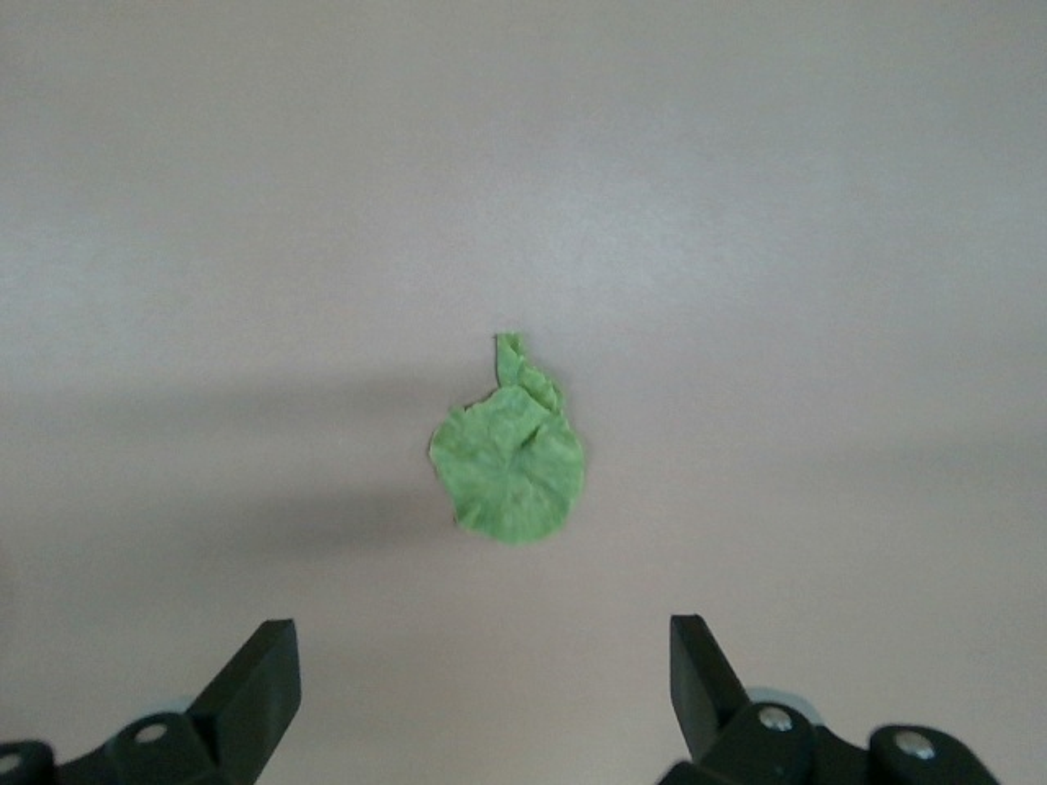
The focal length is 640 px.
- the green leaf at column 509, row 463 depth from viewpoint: 0.44 metres
